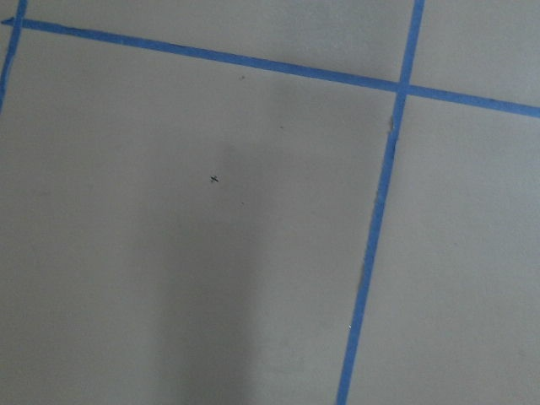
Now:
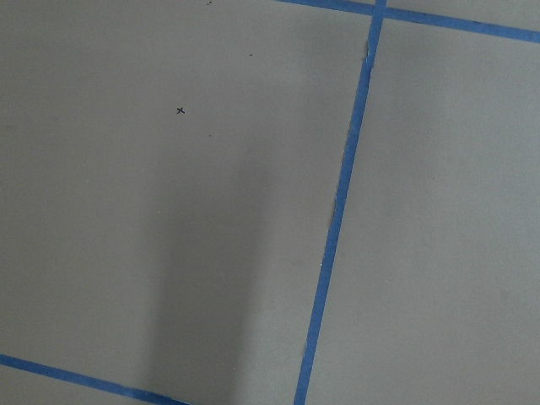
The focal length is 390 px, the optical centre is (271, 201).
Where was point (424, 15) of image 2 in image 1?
[445, 92]
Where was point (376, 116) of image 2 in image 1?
[401, 185]
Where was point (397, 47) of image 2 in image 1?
[420, 122]
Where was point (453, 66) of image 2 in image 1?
[472, 140]
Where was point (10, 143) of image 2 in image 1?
[47, 208]
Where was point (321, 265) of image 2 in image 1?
[350, 327]
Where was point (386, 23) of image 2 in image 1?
[410, 99]
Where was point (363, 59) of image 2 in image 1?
[388, 132]
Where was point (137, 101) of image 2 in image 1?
[173, 169]
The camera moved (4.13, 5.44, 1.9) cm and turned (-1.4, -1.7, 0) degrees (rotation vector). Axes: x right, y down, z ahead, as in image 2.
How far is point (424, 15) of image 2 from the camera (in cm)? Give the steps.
Same point in image 1: (445, 92)
Lens distortion: small
With the camera's turn undone = (445, 92) rotated by (1.4, 1.7, 0) degrees = (460, 80)
Shift in y = 80 - 15 = 65 px
Pixels from centre = 80 - 201 = -121 px
Depth = (focal length · move down - pixels from centre · move ahead) / shift = (390 · 5.44 - (-121) · 1.9) / 65 = (2121.6 - (-229.9)) / 65 = 2351.5 / 65 = 36.2 cm
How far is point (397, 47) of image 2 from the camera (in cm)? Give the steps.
Same point in image 1: (420, 122)
Lens distortion: small
With the camera's turn undone = (420, 122) rotated by (1.4, 1.7, 0) degrees = (434, 111)
Shift in y = 111 - 47 = 64 px
Pixels from centre = 111 - 201 = -90 px
Depth = (focal length · move down - pixels from centre · move ahead) / shift = (390 · 5.44 - (-90) · 1.9) / 64 = (2121.6 - (-171)) / 64 = 2292.6 / 64 = 35.8 cm
